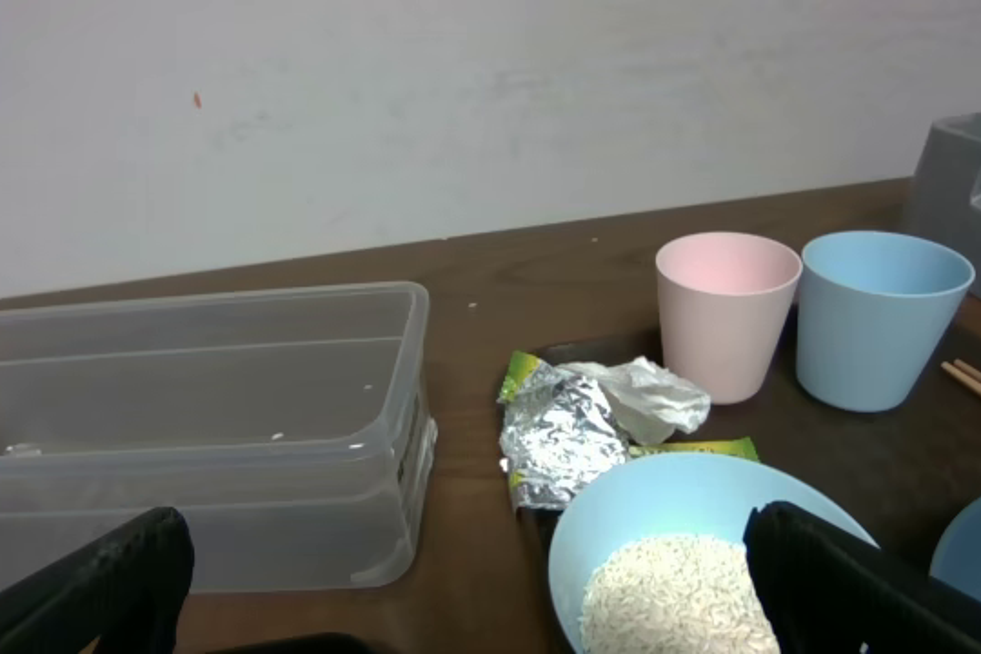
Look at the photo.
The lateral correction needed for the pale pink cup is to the right.
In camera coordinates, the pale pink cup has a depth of 36 cm.
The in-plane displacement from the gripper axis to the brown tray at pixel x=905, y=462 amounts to 22 cm right and 12 cm down.
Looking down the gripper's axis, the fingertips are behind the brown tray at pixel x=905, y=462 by 17 cm.
